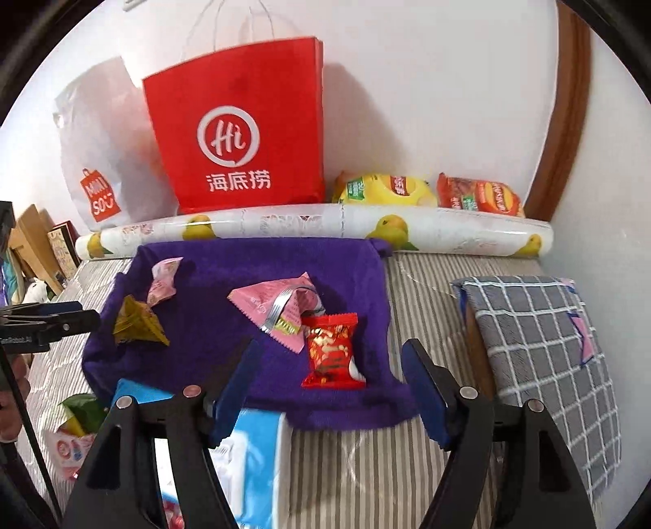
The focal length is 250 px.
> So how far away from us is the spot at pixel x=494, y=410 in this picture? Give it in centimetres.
Its depth is about 6.4 centimetres.
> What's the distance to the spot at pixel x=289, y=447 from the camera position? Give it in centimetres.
The camera is 16.0 centimetres from the spot at pixel x=289, y=447.
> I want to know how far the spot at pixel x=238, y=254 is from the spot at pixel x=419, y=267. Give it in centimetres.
Approximately 24.1 centimetres.
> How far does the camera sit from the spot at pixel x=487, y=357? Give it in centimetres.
It's 20.3 centimetres away.
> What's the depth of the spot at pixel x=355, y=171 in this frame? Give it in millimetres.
Close to 415 millimetres.
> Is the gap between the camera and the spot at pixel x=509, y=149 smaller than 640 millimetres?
Yes
